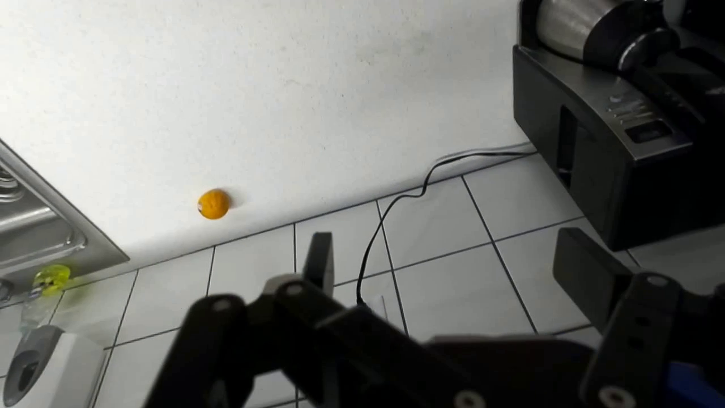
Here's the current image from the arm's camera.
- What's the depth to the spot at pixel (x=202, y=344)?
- The camera is 3.7 in from the spot at pixel (x=202, y=344).
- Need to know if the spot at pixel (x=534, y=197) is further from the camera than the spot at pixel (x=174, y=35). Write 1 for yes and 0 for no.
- 1
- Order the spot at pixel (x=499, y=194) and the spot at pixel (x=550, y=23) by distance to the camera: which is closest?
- Should be the spot at pixel (x=550, y=23).
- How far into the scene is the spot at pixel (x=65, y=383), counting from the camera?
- Approximately 25.4 in.
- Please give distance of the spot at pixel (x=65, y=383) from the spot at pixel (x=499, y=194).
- It comes to 30.7 in.
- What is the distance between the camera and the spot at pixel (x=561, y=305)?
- 22.8 in, roughly.
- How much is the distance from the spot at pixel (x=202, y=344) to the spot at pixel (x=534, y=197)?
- Close to 28.5 in.
